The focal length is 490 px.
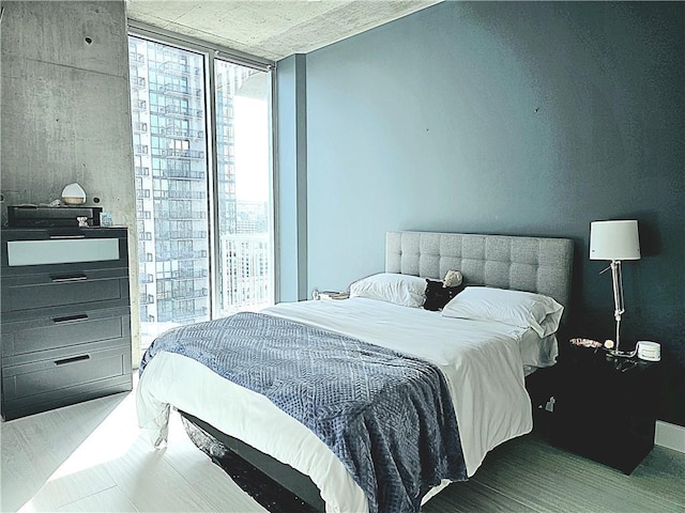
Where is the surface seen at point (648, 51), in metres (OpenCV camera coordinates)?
(1.79, -1.20, 2.89)

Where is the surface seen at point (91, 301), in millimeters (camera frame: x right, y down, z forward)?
(-1807, 327, 3541)

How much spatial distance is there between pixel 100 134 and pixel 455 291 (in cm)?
308

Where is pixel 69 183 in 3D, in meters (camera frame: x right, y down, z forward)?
(-2.13, -0.57, 3.84)

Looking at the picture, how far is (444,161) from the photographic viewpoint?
4.02 metres

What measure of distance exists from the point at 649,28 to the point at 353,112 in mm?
2530

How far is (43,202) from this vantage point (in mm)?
3711

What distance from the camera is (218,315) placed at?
5.14m

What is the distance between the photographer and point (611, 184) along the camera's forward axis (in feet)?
10.1

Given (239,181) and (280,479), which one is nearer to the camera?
(280,479)

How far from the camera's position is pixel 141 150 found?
450 cm

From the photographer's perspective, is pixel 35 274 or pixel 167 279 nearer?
pixel 35 274

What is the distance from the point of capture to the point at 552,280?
3230mm

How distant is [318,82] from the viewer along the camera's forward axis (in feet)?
16.8

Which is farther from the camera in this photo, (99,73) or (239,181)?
(239,181)

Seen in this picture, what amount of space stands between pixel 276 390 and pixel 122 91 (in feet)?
10.6

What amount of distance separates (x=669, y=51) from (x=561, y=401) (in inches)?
82.2

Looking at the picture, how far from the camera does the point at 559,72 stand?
328 cm

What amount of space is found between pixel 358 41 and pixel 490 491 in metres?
3.95

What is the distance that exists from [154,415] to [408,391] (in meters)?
1.55

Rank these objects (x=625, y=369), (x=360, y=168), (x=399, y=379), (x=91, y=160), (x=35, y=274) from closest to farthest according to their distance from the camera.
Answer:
(x=399, y=379)
(x=625, y=369)
(x=35, y=274)
(x=91, y=160)
(x=360, y=168)

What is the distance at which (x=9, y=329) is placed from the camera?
3168 millimetres

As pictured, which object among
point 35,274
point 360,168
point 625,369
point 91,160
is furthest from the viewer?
point 360,168
